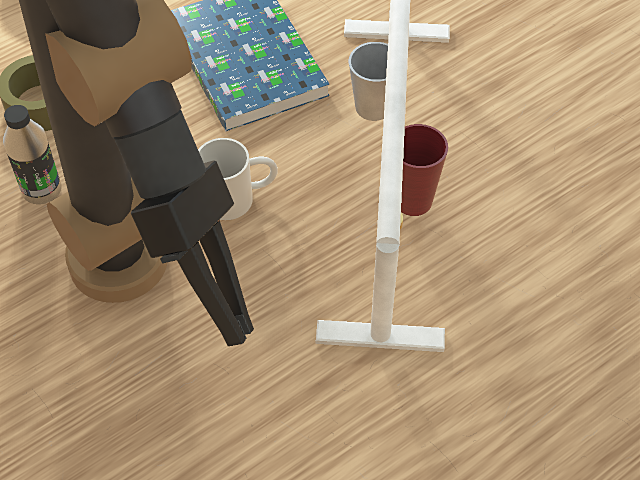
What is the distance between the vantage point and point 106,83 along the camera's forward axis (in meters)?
1.02

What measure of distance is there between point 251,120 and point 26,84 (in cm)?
33.9

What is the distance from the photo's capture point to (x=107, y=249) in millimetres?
1337

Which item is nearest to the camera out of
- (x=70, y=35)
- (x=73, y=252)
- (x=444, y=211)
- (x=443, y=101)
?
(x=70, y=35)

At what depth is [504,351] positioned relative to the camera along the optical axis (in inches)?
54.34

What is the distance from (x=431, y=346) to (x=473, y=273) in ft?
0.43

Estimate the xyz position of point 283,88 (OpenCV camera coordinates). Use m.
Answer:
(-0.053, -0.219, 1.601)

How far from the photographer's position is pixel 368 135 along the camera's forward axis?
1.58m

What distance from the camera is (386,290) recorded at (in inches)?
50.27

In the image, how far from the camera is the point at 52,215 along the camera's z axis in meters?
1.36

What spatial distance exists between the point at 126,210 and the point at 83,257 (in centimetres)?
8.3

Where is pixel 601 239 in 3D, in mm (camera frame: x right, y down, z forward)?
(376, -1, 1478)

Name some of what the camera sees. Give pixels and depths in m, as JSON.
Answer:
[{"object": "cup", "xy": [365, 89], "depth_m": 1.433}]

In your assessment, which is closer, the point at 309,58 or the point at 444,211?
the point at 444,211

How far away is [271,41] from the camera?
165.6 cm

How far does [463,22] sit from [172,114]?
769 millimetres

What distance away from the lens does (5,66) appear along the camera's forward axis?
166.4 cm

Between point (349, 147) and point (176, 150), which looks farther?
point (349, 147)
